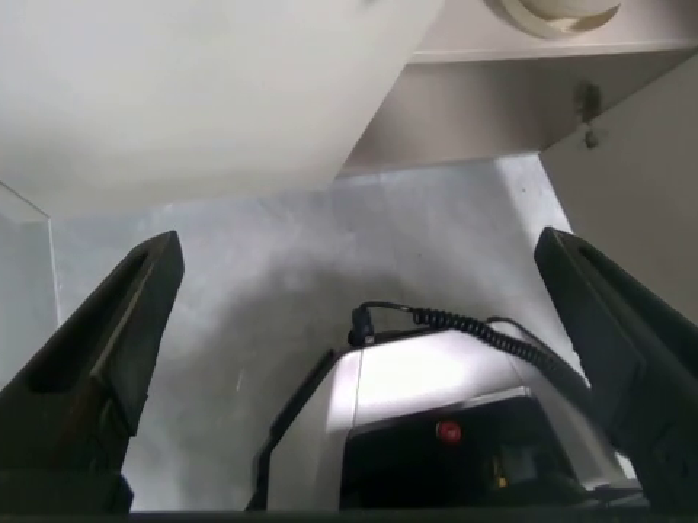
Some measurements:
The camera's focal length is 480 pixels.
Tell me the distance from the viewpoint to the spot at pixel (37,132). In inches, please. 14.6 in or so.
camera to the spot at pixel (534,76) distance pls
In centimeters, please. Roughly 83.0 cm.
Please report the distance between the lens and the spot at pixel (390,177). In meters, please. 0.882 m from the camera.
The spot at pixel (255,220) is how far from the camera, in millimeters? Depth: 802 mm.
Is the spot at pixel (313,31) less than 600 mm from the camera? yes
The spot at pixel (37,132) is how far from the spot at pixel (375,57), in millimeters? ~281 mm
